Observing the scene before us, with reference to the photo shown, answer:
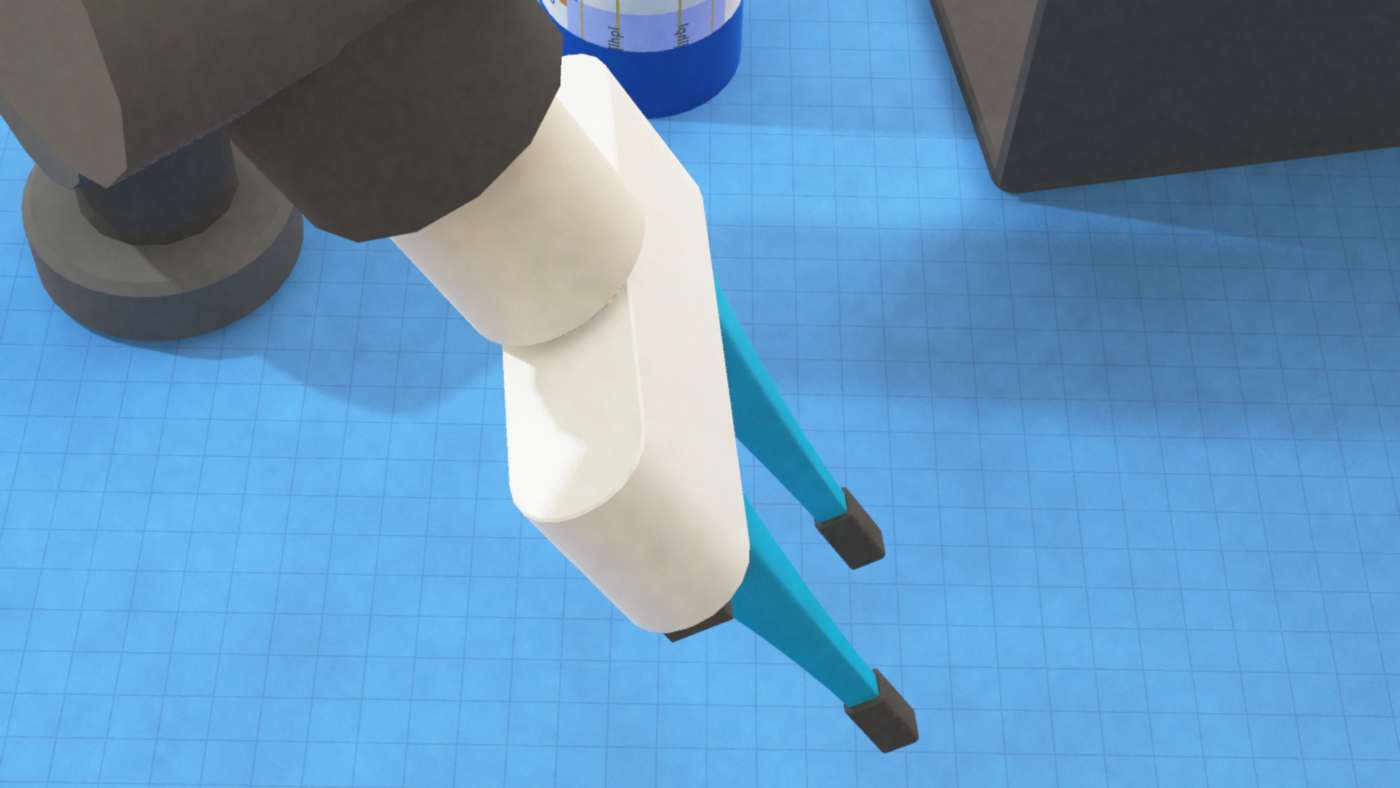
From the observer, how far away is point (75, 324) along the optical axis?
3.082 ft

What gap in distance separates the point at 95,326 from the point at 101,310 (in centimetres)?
1.4

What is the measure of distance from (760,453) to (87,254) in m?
0.409

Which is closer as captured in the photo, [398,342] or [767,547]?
[767,547]

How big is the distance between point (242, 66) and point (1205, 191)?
0.663 metres

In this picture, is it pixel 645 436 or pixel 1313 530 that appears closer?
pixel 645 436

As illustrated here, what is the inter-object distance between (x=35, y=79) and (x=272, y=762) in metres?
0.444

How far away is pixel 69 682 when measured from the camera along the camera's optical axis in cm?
84.0

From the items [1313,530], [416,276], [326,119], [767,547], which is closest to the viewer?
[326,119]

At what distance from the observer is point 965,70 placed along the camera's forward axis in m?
1.020

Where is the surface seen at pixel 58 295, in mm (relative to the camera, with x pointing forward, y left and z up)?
(931, 252, 39)

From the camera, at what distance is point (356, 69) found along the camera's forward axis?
423 millimetres

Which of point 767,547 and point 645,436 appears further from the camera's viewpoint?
point 767,547

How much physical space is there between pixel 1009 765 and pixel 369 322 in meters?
0.310

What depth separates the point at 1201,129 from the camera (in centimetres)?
97.4

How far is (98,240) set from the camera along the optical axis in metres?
0.920

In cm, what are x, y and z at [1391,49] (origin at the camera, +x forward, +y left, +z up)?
(95.0, -27.8, 13.8)

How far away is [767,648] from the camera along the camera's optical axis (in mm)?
855

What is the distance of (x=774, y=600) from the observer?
0.540 metres

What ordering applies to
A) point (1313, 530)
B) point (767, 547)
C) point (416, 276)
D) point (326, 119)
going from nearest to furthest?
point (326, 119) → point (767, 547) → point (1313, 530) → point (416, 276)

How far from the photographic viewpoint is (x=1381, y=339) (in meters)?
0.949

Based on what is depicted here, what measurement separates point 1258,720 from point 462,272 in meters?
0.462

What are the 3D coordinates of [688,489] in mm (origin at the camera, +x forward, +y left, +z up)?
(480, 2, -19)
